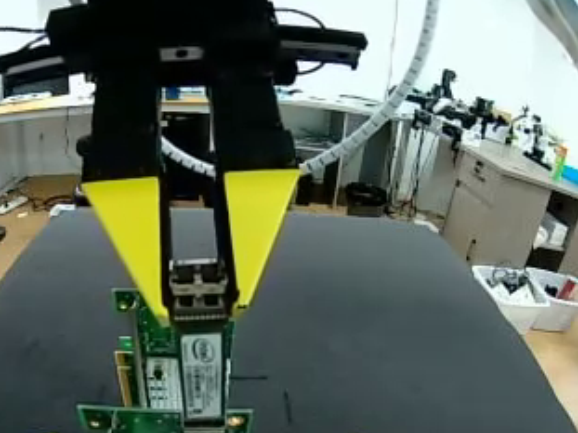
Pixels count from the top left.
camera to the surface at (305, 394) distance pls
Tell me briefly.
1.1 ft, roughly.
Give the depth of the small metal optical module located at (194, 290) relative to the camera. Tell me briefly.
Roughly 0.4 ft.
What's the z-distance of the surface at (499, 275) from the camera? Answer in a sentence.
It's about 6.0 ft away.
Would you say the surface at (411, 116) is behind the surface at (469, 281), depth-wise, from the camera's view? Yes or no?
yes
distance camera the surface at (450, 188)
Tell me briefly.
Approximately 7.2 ft.
